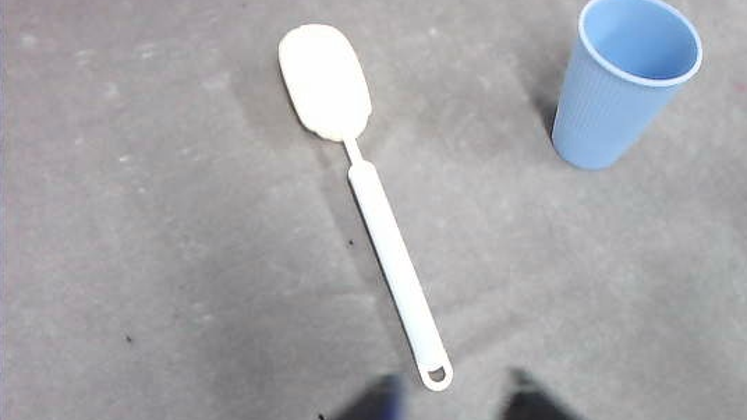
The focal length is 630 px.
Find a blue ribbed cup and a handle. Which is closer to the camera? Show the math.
Blue ribbed cup: at (636, 50), depth ≈ 44.8 cm
Handle: at (417, 317), depth ≈ 39.5 cm
Depths: 39.5 < 44.8
Closer to the camera: handle
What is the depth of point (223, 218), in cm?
42.8
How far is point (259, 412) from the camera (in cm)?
36.8
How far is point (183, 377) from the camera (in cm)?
37.3
